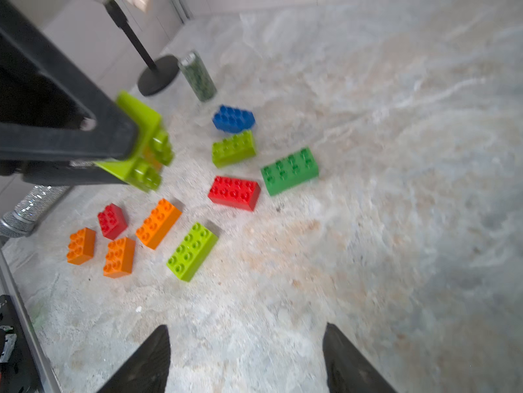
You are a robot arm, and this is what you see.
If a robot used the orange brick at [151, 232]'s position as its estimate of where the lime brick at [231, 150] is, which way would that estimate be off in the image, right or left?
Left
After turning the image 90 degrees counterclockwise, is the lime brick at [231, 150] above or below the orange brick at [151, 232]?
Above
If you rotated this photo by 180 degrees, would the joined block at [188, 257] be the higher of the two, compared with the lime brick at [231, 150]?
Yes
